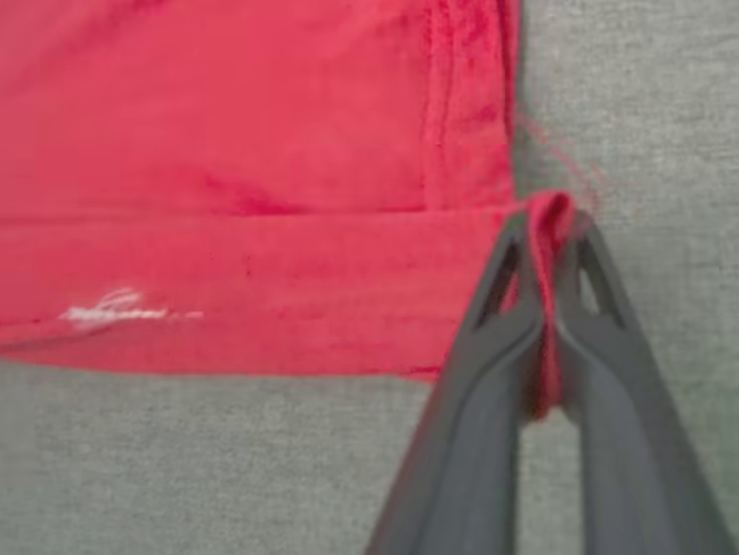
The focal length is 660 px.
Input: how far away is point x=194, y=198 from point x=282, y=440
In millimetres, please. Roughly is fine. Leave out the unit.
Output: 68
Input: how far away is point x=18, y=316 from the camera in this shot
In millimetres, please. Roughly is fine. Leave out the unit.
Output: 211
Input: Quick one: depth of point x=282, y=440, in millimetres? Roughly is fine. Leave out the unit.
Output: 166
Input: Camera-to-point x=348, y=294 range, in millimetres? Roughly is fine. Leave out the unit.
Output: 159
